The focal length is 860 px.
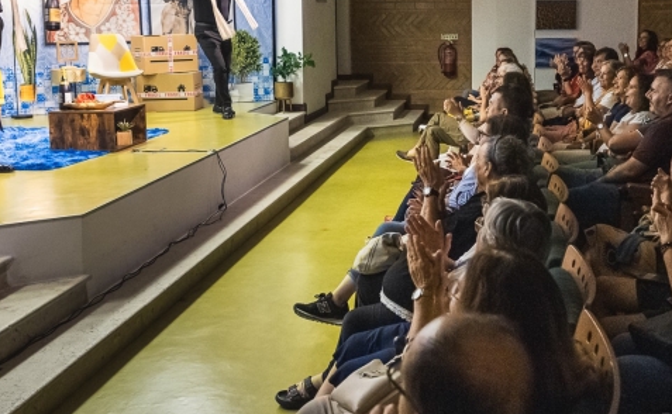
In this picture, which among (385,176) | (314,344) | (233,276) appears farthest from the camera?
(385,176)

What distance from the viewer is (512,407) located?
1251 mm

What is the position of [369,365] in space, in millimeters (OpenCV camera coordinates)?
(91, 417, 2296)

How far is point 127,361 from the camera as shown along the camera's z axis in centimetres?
414

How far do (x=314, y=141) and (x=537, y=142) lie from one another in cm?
431

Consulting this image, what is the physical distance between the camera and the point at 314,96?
445 inches

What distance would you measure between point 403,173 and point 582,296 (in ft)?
21.2

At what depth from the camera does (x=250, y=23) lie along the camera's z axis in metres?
9.96

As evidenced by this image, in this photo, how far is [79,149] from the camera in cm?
697

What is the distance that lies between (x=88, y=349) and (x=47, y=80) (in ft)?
21.2

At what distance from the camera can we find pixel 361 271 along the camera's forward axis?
3575mm

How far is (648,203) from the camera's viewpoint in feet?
14.0

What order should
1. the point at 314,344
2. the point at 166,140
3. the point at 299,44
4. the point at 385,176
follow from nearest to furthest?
the point at 314,344
the point at 166,140
the point at 385,176
the point at 299,44

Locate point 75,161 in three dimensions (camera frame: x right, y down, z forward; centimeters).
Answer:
(-190, -34, 646)

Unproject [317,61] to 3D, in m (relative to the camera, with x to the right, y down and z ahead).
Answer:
(-0.24, -1.94, 11.41)

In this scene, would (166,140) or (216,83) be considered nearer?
(166,140)

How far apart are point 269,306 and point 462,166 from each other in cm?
132

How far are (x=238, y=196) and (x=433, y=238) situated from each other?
489cm

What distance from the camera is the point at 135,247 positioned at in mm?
5107

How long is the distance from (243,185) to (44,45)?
381 centimetres

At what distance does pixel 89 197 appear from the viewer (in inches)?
196

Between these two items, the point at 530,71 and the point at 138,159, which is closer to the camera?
the point at 138,159

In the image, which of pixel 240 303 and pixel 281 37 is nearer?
pixel 240 303
